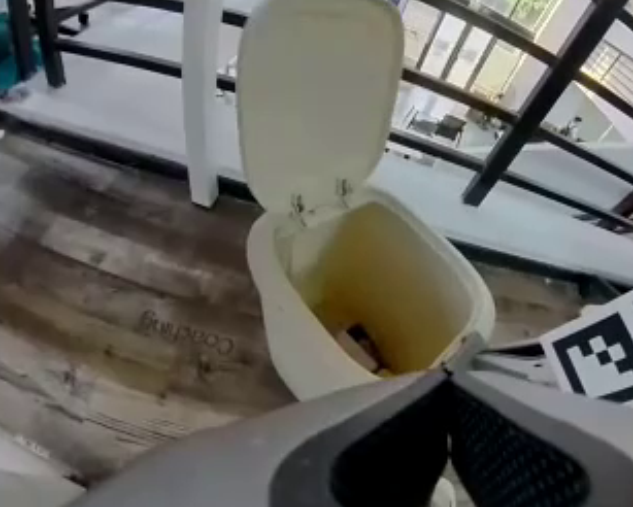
What distance is the spot at (570,299) from the camera at, in cm?
Answer: 83.8
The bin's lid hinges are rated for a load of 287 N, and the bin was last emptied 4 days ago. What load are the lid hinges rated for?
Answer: The lid hinges are rated for 287 N.
Camera-to-spot at (530,415) range, in cm?
Answer: 6.4
Could you estimate how far the bin seen at (314,351) is from the camera, in cm?
Answer: 29.7
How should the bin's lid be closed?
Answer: Swing it down gently on its hinges.
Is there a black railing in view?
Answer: Yes, there is a black railing behind the bin.
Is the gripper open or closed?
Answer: The gripper looks closed, with its fingertips together.
